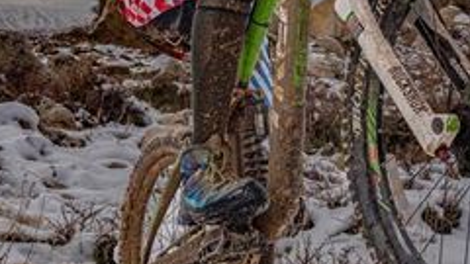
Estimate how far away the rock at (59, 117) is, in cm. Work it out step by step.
Edges: (39, 116), (79, 122)
True span ≈ 24.6 cm
Span in pixels = sqrt((79 - 39)^2 + (122 - 116)^2) = 40 px
Focal length ≈ 1020 px
Distance = focal length * true span / span in pixels = 1020 * 24.6 / 40 = 627.3 cm
